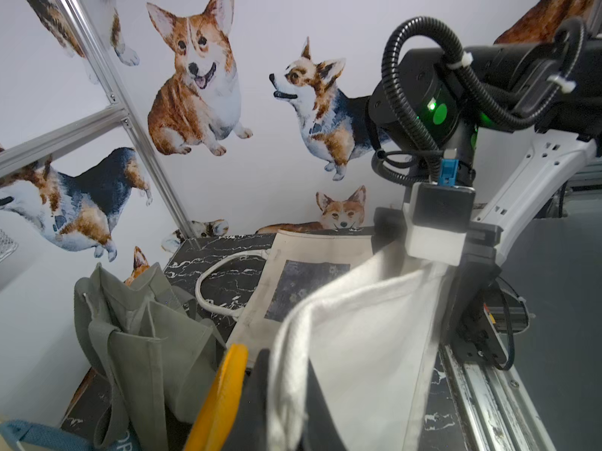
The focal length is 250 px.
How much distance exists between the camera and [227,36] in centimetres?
55.3

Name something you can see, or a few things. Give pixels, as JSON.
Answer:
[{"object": "white cloth", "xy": [368, 331]}]

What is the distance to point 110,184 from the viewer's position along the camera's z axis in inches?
24.51

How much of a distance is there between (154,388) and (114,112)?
650mm

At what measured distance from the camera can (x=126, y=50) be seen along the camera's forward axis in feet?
1.92

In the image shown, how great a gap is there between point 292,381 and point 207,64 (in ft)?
2.28

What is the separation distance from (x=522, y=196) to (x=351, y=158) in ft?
1.22

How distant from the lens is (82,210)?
550 mm

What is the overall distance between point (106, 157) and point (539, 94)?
2.639ft

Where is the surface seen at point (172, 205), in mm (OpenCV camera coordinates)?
(-427, -63, 811)

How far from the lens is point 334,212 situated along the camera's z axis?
785 mm

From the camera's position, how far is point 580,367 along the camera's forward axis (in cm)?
41.7

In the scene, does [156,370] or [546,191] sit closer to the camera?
[156,370]

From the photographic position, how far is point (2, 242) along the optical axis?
12.95 inches

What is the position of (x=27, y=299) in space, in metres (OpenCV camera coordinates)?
(-0.516, 0.131, 0.445)

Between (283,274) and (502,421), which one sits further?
(283,274)

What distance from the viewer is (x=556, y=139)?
379mm

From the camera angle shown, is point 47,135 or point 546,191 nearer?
point 546,191
